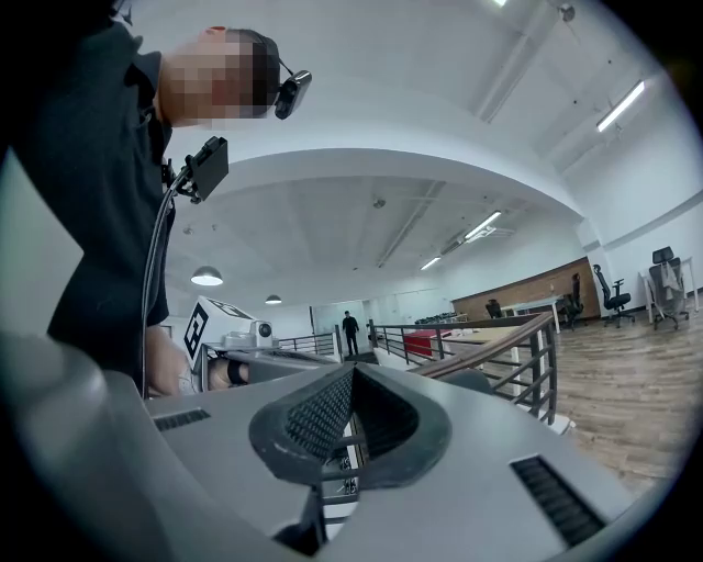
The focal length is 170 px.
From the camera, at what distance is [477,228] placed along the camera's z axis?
10.917 ft

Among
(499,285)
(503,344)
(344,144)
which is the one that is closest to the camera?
(503,344)

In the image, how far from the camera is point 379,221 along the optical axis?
3.698m

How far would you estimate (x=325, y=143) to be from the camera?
0.773m

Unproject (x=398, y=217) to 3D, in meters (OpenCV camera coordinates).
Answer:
(1.000, -1.495, 3.645)

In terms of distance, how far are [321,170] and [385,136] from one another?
1.532 ft

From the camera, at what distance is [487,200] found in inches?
116.54

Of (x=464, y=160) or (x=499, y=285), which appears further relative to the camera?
(x=499, y=285)

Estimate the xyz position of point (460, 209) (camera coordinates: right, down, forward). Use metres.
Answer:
(2.458, -1.705, 3.306)

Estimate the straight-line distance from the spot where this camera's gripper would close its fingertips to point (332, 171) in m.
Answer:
1.107

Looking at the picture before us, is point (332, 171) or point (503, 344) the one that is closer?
point (503, 344)

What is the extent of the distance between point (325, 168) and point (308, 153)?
0.482 ft

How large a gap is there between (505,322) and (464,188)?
9.270 feet

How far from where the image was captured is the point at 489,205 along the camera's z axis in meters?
3.109

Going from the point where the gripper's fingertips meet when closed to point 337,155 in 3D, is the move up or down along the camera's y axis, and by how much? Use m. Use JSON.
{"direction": "up", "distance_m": 0.783}

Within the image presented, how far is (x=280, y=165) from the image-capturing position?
31.60 inches

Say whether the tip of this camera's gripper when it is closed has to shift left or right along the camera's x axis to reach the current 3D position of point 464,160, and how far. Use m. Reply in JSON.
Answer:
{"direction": "right", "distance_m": 0.789}

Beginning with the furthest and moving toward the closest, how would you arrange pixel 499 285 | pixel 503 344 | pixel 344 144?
1. pixel 499 285
2. pixel 344 144
3. pixel 503 344

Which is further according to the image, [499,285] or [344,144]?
[499,285]

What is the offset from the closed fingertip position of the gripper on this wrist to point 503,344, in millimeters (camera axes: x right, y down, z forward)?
(744, 254, 527)

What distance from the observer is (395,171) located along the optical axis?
97.7 centimetres

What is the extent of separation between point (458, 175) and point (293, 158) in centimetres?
116.0

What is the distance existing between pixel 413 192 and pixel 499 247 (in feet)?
11.163

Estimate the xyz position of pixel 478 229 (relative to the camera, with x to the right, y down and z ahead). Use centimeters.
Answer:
(294.1, -125.2, 334.2)

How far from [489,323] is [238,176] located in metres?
2.255

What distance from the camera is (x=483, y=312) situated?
4868 millimetres

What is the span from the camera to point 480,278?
486.1cm
